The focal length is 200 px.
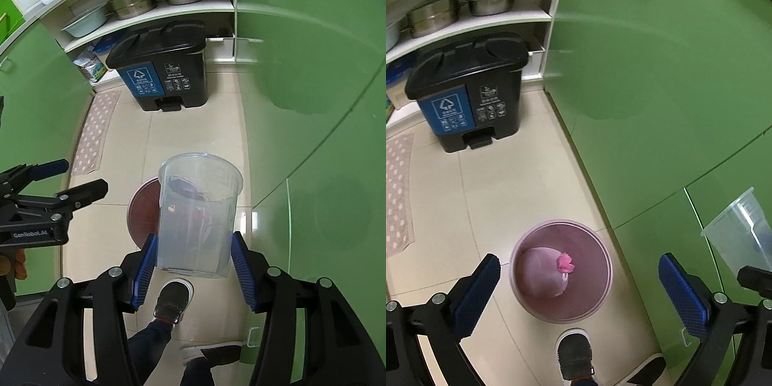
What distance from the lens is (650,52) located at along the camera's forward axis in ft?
0.92

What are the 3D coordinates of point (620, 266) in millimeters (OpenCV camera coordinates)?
(150, 266, 663)

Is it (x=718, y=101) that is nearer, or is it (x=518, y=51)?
(x=718, y=101)

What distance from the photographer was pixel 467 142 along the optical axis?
69.1 centimetres

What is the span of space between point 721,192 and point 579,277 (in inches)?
15.90

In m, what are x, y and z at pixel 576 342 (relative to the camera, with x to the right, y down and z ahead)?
(-0.008, 0.479, 0.499)

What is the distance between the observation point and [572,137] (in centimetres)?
74.0

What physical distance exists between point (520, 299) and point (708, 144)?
411 millimetres

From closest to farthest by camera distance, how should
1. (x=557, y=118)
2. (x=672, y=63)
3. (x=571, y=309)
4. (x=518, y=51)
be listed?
1. (x=672, y=63)
2. (x=571, y=309)
3. (x=518, y=51)
4. (x=557, y=118)

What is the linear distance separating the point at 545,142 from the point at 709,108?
0.67 m

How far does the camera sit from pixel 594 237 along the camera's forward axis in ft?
1.33

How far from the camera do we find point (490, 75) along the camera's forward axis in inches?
18.00

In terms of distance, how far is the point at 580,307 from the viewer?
1.254ft

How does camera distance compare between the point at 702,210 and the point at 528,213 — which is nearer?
the point at 702,210

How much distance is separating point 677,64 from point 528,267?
23.27 inches

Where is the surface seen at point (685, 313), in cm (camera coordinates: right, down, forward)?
(4.9, 5.5, 6.8)

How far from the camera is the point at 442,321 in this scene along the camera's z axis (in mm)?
48

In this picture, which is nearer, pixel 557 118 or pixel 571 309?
pixel 571 309

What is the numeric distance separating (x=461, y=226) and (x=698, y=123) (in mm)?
727

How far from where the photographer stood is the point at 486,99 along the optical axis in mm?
539

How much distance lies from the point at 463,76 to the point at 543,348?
0.87m

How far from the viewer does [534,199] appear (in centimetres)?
69.4

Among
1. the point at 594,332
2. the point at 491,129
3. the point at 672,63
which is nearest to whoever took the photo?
the point at 672,63
